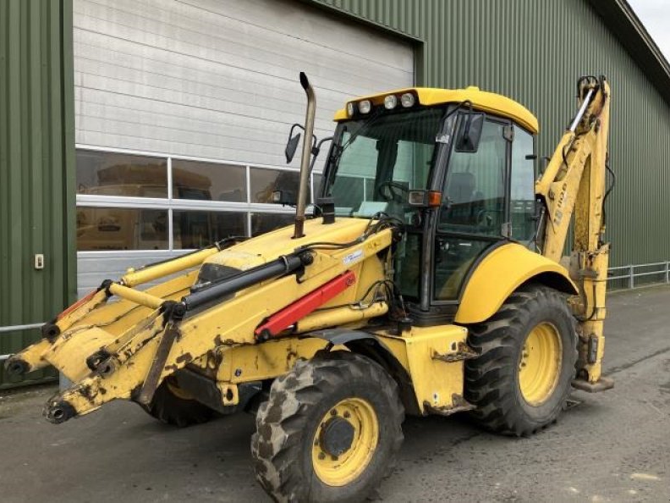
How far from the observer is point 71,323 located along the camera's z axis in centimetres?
399

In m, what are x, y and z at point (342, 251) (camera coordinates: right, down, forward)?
(0.05, 0.00, 3.87)

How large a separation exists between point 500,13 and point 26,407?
11.0 metres

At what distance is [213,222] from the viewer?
302 inches

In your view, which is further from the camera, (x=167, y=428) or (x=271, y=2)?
(x=271, y=2)

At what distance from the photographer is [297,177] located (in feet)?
28.8

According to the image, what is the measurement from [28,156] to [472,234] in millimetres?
4579

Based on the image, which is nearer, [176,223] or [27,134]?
[27,134]

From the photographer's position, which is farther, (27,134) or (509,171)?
(27,134)

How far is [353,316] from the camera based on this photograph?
12.8ft

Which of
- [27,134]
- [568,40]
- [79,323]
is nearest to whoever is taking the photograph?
[79,323]

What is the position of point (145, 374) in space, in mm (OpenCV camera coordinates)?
(-997, 649, 3092)

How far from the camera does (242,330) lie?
11.0ft

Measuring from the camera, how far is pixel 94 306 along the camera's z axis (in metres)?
4.14

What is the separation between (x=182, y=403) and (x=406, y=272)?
6.96ft

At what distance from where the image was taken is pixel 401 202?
445 cm

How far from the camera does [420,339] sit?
3915 mm

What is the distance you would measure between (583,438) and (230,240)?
322 centimetres

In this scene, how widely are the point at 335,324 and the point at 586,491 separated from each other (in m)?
1.91

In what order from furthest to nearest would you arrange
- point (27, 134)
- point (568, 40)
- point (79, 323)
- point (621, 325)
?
point (568, 40) > point (621, 325) > point (27, 134) > point (79, 323)

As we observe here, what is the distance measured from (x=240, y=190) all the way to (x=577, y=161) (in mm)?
4315

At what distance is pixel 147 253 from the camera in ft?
23.0

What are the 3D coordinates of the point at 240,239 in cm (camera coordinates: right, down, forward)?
(-77, -10, 480)
